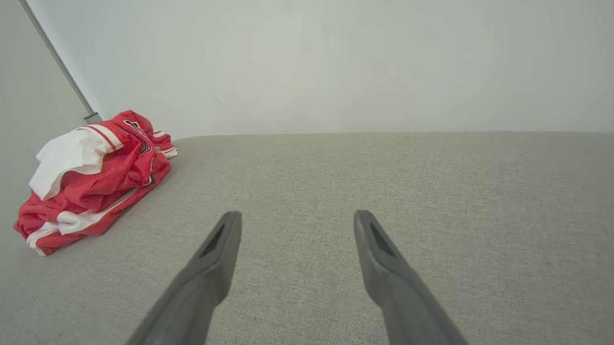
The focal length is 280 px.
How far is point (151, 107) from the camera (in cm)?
80.7
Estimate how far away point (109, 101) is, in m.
0.864
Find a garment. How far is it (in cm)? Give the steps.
Location: (94, 177)
Edges: (22, 234), (149, 122)
Size in the image = sqrt((149 - 22)^2 + (234 - 122)^2) = 169 px
Physical size: about 21.5 cm
Depth = focal length * physical size / size in the image = 280 * 21.5 / 169 = 35.6 cm
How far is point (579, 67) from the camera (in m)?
0.386
